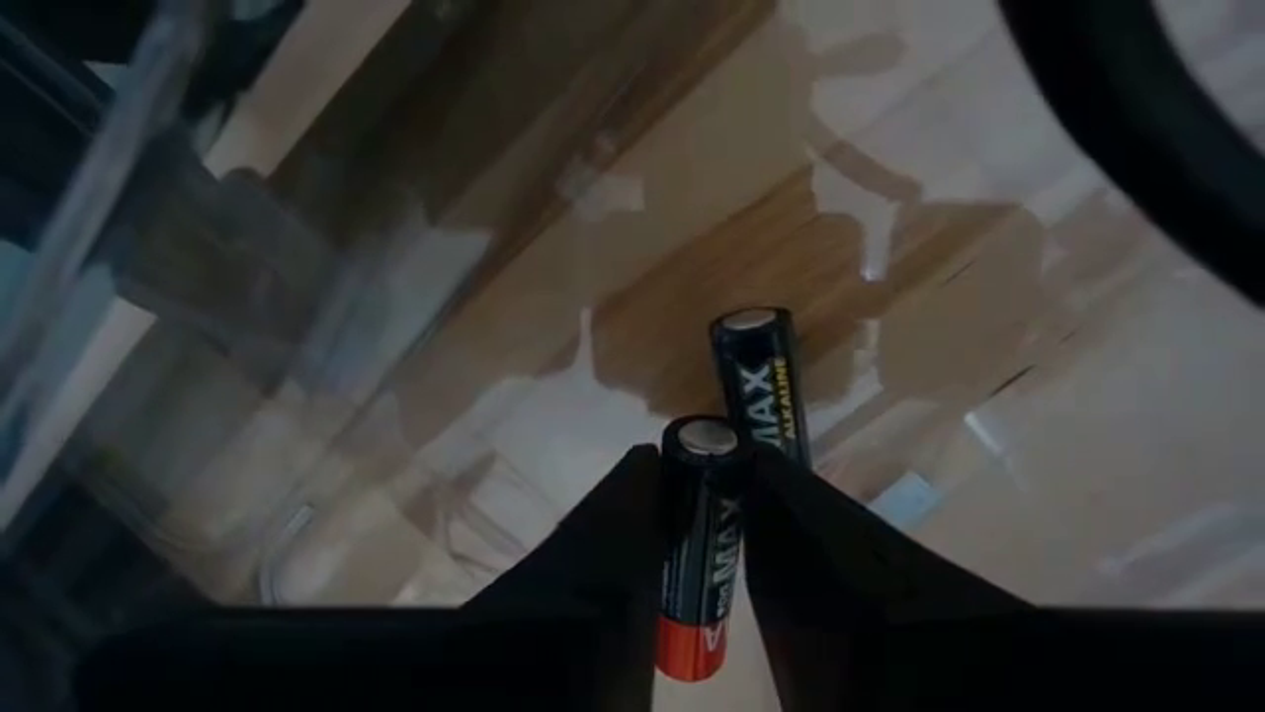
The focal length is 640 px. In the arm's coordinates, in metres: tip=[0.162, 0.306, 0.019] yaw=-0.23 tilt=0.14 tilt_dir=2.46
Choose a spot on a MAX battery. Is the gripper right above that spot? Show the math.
MAX battery: at (700, 519)
Going straight down, the gripper lands at: (695, 473)
Error right in the image ≈ 0.002 m
Error up in the image ≈ 0.000 m
Image right, in the arm's axes = (cos(yaw), sin(yaw)) = (cos(-0.23), sin(-0.23)) = (0.974, -0.228)
Image up, in the arm's axes = (-sin(yaw), cos(yaw)) = (0.228, 0.974)
Move = error right × image right + error up × image up = 0.002 × (0.974, -0.228) + 0.000 × (0.228, 0.974) = (0.002, 0.000) m
New position = tip + move = (0.162, 0.306) + (0.002, 0.000) = (0.164, 0.306) m
Distance to move = √(0.002² + 0.000²) = 0.002 m
Lined up (within 0.02 m)? 0.002 < 0.02, so yes
